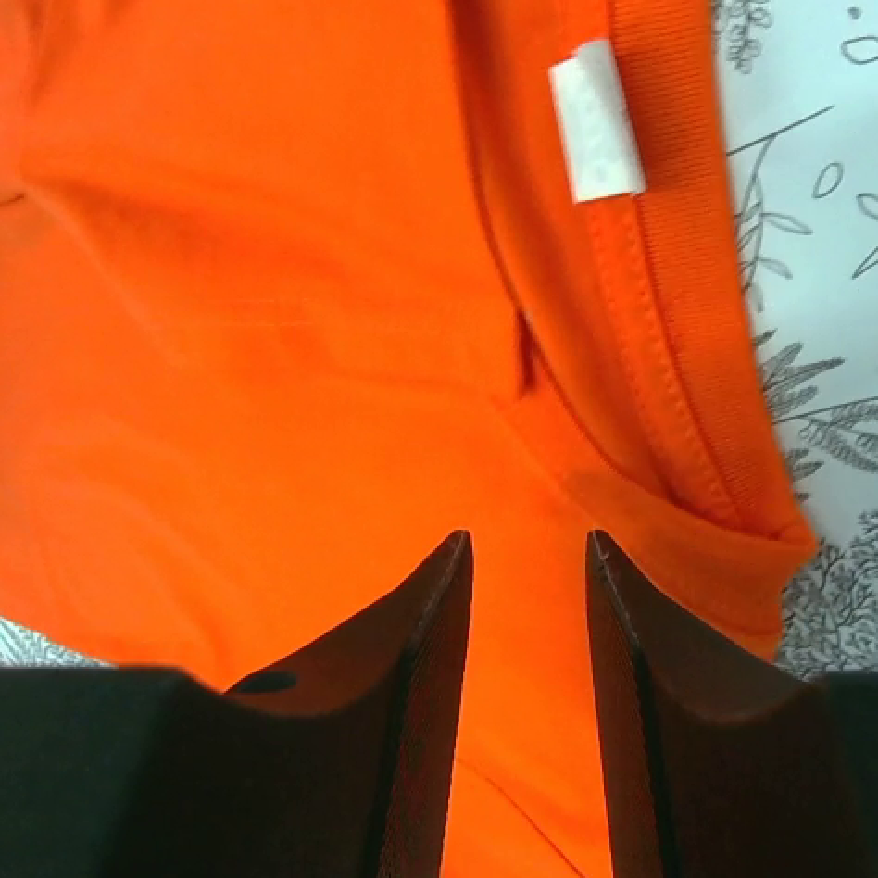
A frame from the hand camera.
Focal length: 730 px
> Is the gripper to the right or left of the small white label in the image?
Left
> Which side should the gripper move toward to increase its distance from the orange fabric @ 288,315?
Right
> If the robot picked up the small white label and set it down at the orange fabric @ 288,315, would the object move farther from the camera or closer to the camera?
Farther
